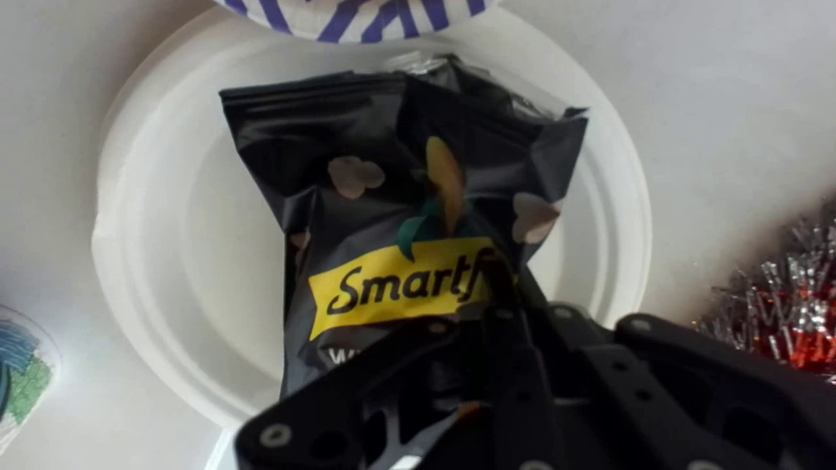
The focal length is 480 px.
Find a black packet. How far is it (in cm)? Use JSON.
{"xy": [329, 131], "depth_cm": 13.8}
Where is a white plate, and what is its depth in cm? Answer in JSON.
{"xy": [187, 235], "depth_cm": 20.7}
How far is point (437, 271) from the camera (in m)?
0.143
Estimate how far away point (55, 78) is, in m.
0.178
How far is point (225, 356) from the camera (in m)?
0.238
